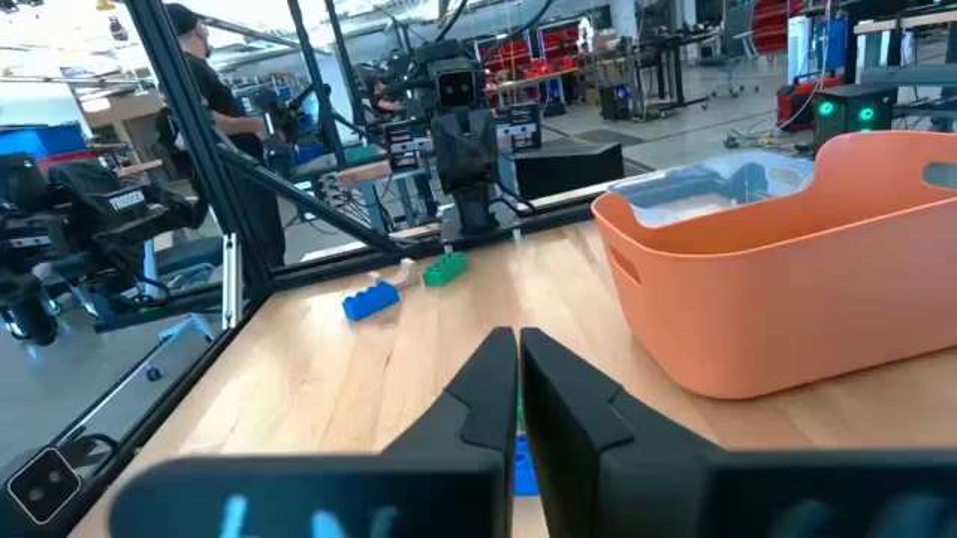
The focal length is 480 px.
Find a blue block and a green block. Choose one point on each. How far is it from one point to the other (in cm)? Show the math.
Blue block: at (374, 299), depth ≈ 59.5 cm
Green block: at (443, 271), depth ≈ 63.4 cm
Difference across the image ≈ 8.9 cm
Depth difference = 63.4 - 59.5 = 3.9 cm
Straight-line distance = √(difference across the image² + depth difference²) = √(8.9² + 3.9²) = 9.7 cm
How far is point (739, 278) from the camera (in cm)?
27.0
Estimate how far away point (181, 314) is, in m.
0.77
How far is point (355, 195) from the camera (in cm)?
205.6
